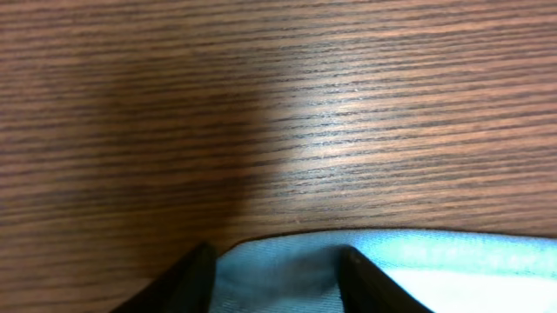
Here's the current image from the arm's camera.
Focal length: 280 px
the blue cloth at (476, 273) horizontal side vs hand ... right
